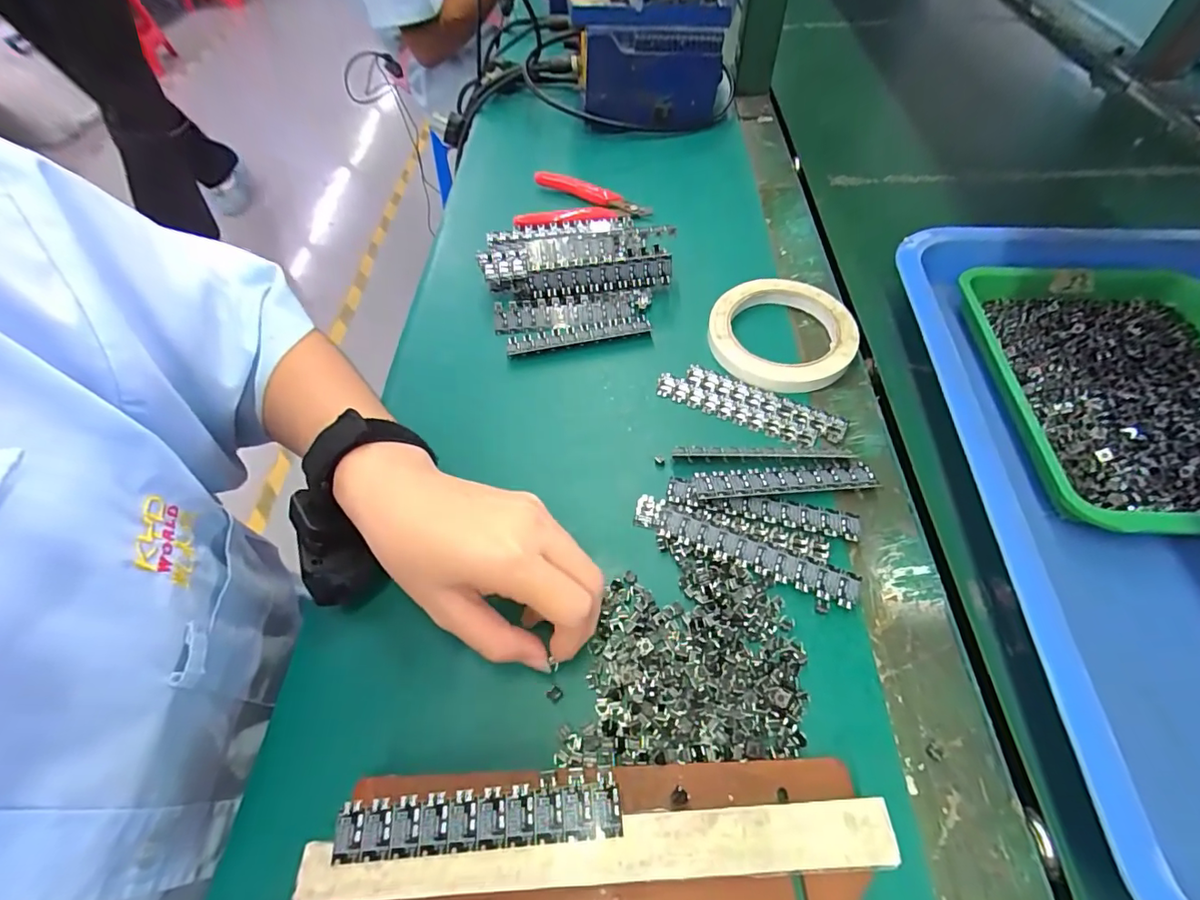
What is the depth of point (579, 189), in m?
0.469
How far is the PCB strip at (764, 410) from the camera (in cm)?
34.7
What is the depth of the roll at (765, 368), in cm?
37.6
